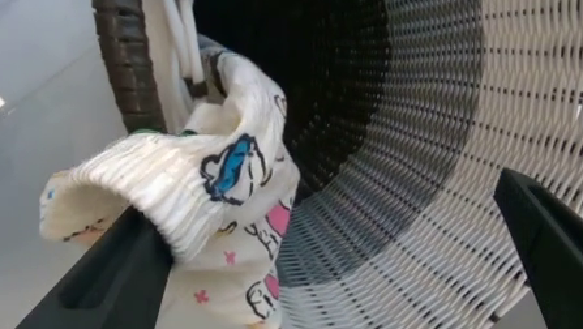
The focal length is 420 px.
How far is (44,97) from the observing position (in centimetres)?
56.2

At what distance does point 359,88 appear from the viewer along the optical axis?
0.619 m

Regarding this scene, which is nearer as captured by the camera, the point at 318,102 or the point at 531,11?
the point at 531,11

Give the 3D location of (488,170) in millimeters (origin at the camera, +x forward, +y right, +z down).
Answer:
(427, 203, 6)

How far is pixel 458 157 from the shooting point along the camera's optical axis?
462mm

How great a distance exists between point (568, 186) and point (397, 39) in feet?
0.915

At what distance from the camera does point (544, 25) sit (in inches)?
15.37

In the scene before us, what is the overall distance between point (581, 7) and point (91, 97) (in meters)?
0.566

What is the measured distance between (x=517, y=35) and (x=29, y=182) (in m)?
0.617

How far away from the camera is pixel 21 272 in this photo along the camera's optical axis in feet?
1.960

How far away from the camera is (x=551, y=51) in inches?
15.18

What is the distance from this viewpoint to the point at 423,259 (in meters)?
0.426

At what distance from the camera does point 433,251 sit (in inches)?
16.70

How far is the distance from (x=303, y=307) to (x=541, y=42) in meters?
0.346

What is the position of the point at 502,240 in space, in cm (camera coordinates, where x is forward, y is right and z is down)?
(37.9, 19.6, 7.1)

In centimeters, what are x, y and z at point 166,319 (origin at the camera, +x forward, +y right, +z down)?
(71.9, -21.6, 26.7)

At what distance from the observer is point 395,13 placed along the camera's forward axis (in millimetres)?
532

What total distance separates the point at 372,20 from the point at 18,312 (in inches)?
25.53

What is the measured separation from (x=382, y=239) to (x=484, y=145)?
14.9 centimetres

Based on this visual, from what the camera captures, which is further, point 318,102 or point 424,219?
point 318,102
